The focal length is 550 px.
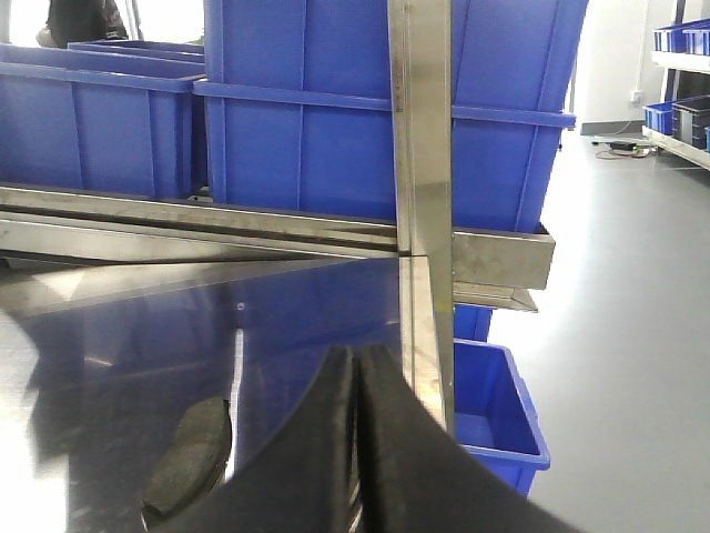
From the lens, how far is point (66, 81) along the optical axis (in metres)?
0.697

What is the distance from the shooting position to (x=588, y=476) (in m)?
1.393

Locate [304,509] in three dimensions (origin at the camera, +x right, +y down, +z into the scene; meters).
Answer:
(-0.006, 0.030, 0.064)

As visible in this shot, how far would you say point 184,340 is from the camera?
49.9 cm

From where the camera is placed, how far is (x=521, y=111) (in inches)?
26.34

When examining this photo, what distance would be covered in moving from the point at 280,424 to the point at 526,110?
48.5 cm

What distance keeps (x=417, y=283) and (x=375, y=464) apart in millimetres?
504

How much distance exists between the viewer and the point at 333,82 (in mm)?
679

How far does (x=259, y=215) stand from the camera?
703 mm

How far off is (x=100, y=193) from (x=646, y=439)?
4.923ft

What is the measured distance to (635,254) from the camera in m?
2.602

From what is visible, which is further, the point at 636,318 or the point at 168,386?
the point at 636,318

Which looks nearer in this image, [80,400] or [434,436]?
[434,436]

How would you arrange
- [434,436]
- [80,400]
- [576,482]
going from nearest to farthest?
[434,436]
[80,400]
[576,482]

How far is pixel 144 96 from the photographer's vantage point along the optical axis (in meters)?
0.698

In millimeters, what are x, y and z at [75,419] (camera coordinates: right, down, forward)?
(-201, 122, 400)

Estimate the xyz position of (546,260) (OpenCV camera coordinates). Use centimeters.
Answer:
(24.4, 1.4, 70.3)

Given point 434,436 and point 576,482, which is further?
point 576,482

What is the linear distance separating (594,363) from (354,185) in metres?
1.455

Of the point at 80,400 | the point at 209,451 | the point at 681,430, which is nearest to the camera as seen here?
the point at 209,451

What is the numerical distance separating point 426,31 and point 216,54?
0.879 feet

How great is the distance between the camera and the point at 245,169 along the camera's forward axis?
2.402 ft

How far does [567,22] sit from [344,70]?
26.7 cm
